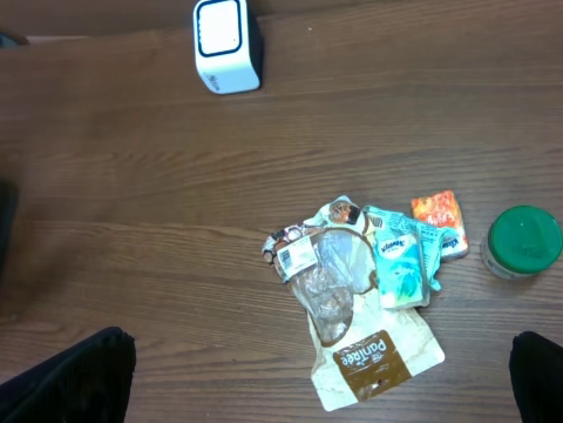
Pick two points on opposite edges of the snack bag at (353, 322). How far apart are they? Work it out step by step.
Real size ≈ 21.7 cm
Edge pixels: (302, 223), (387, 388)
Apparent size = √((387 − 302)² + (388 − 223)²) = 186 px
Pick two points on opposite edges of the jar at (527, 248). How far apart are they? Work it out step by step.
Real size ≈ 6.4 cm
Edge pixels: (497, 218), (546, 268)
Apparent size = √((546 − 497)² + (268 − 218)²) = 70 px
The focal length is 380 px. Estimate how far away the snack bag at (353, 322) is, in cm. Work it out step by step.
Depth = focal length × real size / apparent size = 380 × 21.7 / 186 = 44.3 cm
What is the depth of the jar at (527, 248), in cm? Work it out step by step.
Depth = focal length × real size / apparent size = 380 × 6.4 / 70 = 34.7 cm
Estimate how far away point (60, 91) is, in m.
0.731
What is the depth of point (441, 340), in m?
0.436
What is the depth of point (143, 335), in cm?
53.4
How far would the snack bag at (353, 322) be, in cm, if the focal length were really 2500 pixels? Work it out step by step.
Depth = focal length × real size / apparent size = 2500 × 21.7 / 186 = 291.7 cm
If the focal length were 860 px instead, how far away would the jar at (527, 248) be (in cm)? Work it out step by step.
Depth = focal length × real size / apparent size = 860 × 6.4 / 70 = 78.6 cm
